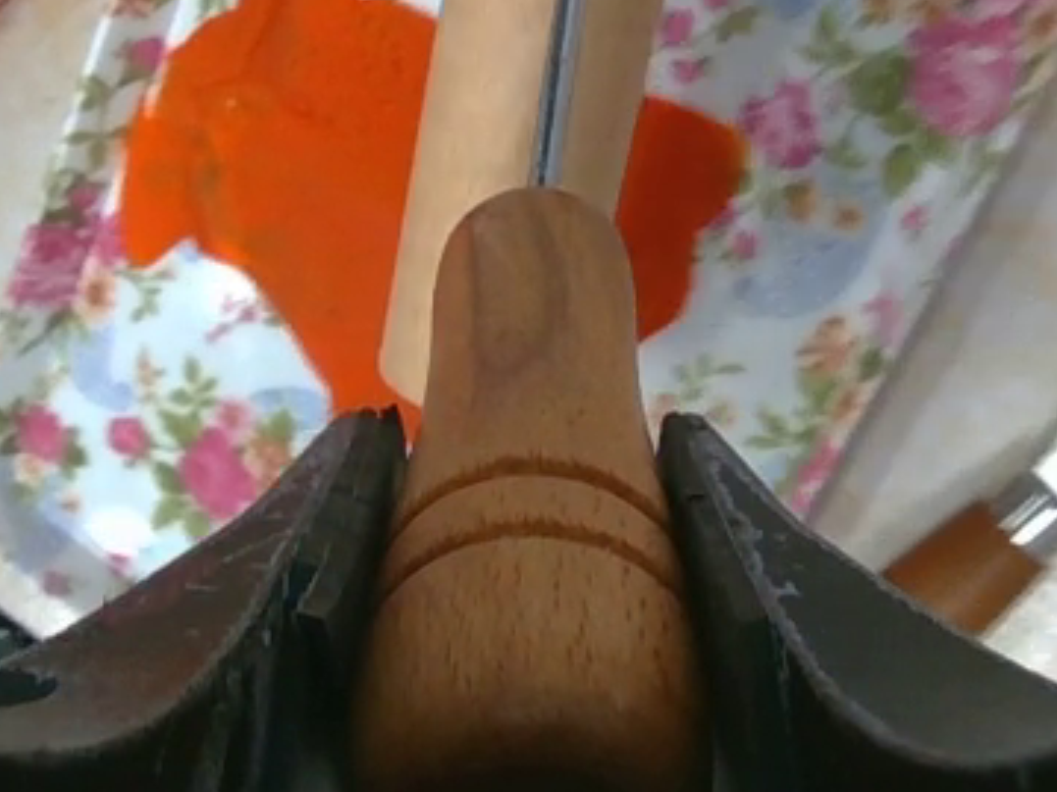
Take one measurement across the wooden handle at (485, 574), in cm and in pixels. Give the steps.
Physical size ≈ 2.5 cm
Edges: (381, 574), (678, 574)
Size in pixels = 678 − 381 = 297 px
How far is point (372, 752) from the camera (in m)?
0.096
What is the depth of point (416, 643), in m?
0.098
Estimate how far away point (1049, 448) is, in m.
0.275
